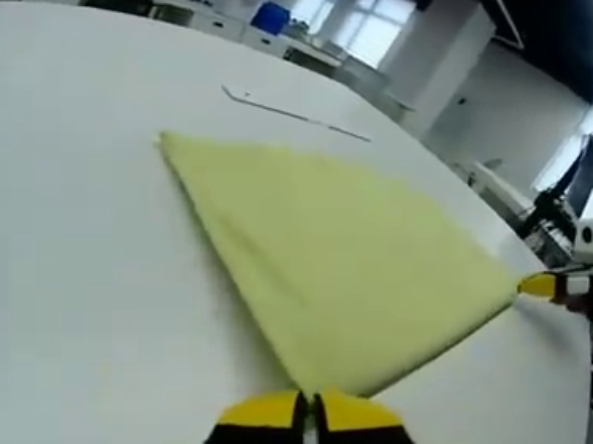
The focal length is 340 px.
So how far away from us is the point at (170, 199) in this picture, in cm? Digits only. 20.2
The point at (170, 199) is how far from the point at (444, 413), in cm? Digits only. 21.6
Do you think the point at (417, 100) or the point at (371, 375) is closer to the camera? point at (371, 375)
